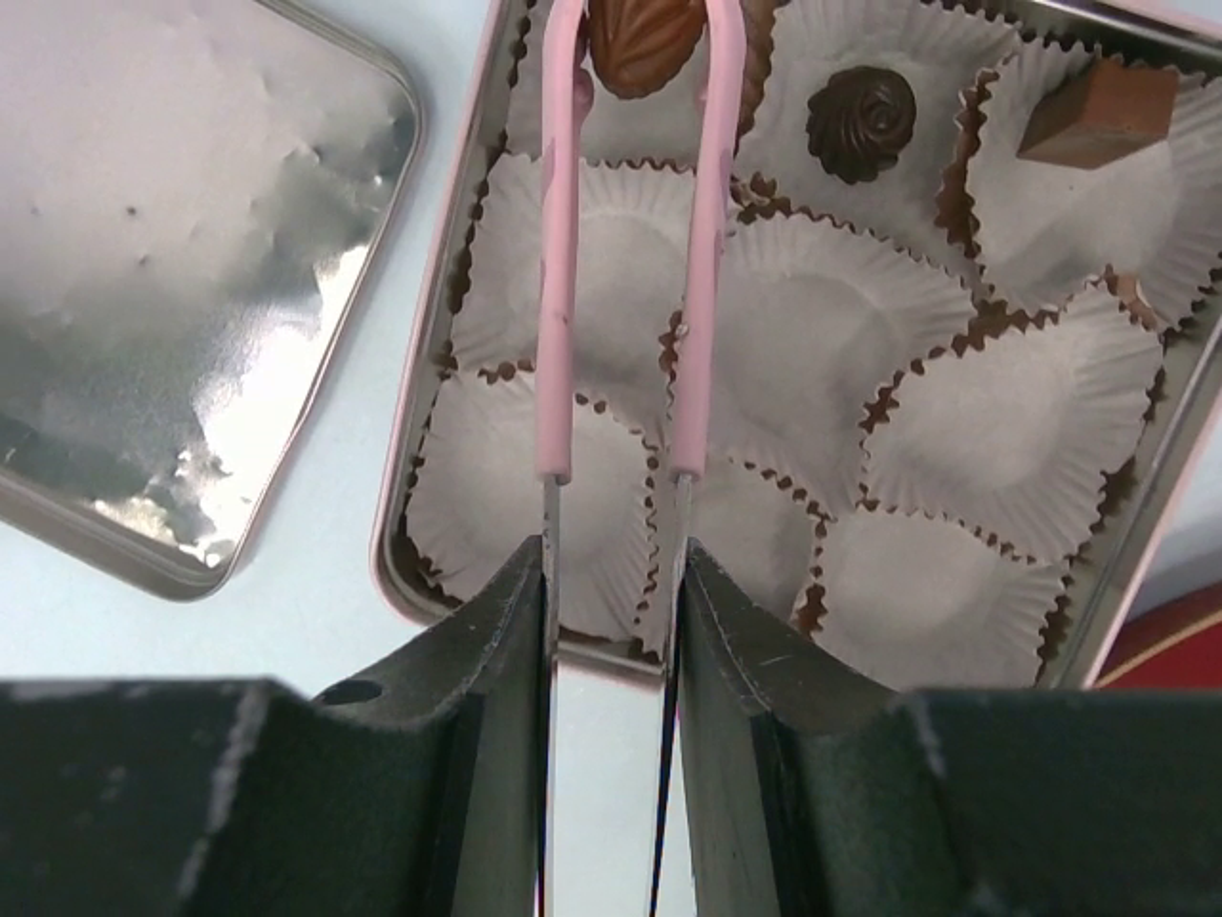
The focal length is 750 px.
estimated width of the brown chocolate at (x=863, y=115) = 3 cm
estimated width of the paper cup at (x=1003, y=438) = 6 cm
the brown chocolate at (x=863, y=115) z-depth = 19 cm
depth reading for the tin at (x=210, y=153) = 22 cm
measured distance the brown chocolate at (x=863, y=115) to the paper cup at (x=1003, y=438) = 10 cm
